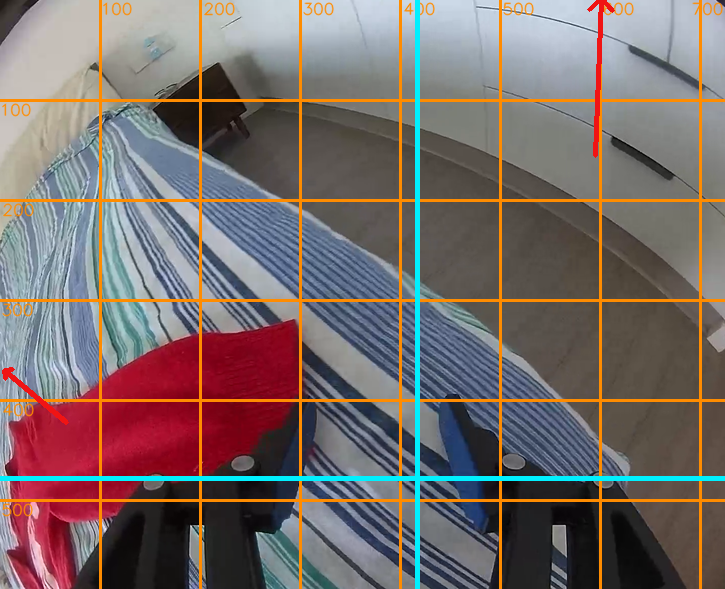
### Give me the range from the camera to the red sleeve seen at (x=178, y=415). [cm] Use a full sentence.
The red sleeve seen at (x=178, y=415) appears at a camera distance of 15 centimeters.

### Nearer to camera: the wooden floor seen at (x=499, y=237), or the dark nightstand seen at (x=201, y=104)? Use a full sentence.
From the camera's viewpoint, the closer of the wooden floor seen at (x=499, y=237) and the dark nightstand seen at (x=201, y=104) is the wooden floor.

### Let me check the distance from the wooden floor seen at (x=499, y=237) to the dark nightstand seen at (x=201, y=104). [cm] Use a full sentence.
A straight line from the wooden floor seen at (x=499, y=237) to the dark nightstand seen at (x=201, y=104) would be 138 centimeters long.

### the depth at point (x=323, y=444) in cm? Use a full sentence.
Relative to the camera, point (x=323, y=444) sits at a depth of 13 centimeters.

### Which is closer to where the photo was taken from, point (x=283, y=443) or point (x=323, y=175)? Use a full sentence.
Weighing point (x=283, y=443) against point (x=323, y=175) for camera distance, the nearer is point (x=283, y=443).

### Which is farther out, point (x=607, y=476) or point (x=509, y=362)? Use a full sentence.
Given point (x=607, y=476) and point (x=509, y=362), the farther one from the lens is point (x=509, y=362).

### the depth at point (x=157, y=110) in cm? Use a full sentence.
Point (x=157, y=110) appears at a camera distance of 99 centimeters.

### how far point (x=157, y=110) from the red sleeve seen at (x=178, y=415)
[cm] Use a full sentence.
The distance of point (x=157, y=110) from the red sleeve seen at (x=178, y=415) is about 148 centimeters.

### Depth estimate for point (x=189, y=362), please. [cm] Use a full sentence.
Seen from the camera, point (x=189, y=362) lies at a depth of 16 centimeters.

